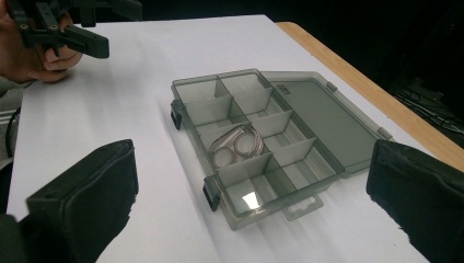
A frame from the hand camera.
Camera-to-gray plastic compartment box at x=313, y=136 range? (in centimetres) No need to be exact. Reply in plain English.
28 cm from the camera.
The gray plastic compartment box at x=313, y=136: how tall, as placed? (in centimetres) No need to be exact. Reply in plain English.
It stands 4 cm high.
